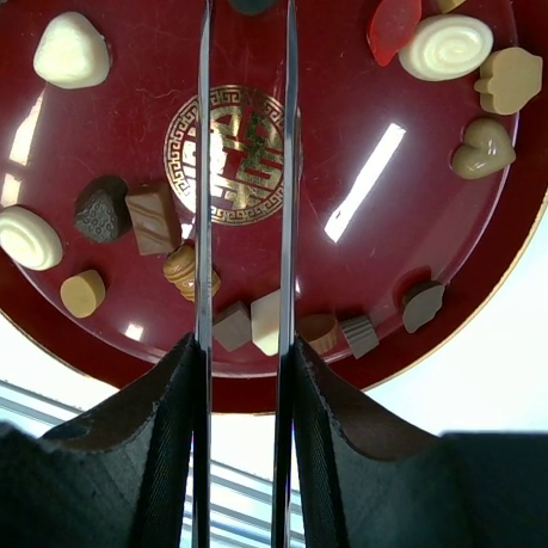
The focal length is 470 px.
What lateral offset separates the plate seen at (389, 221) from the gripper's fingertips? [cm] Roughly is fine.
Right: 8 cm.

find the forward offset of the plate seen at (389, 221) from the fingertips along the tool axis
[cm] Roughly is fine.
About 11 cm.

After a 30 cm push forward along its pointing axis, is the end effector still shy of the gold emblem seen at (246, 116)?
No.

